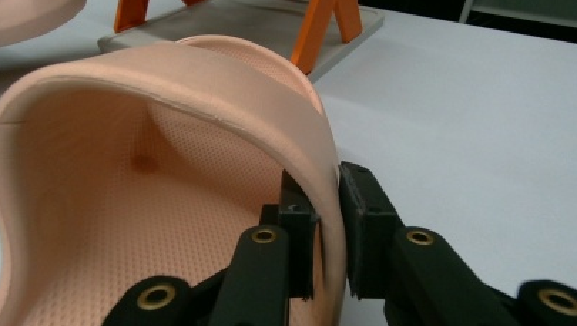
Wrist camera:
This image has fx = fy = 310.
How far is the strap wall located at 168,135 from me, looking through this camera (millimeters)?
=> Roughly 173 mm.
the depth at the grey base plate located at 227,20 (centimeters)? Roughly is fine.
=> The camera is 38 cm from the grey base plate located at 227,20.
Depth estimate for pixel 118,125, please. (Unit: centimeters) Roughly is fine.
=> I'd estimate 15 cm.
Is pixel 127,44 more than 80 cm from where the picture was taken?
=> No.
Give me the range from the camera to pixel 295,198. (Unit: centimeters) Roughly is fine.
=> The depth is 8 cm.
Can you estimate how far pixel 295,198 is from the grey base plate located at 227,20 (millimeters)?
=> approx 361 mm
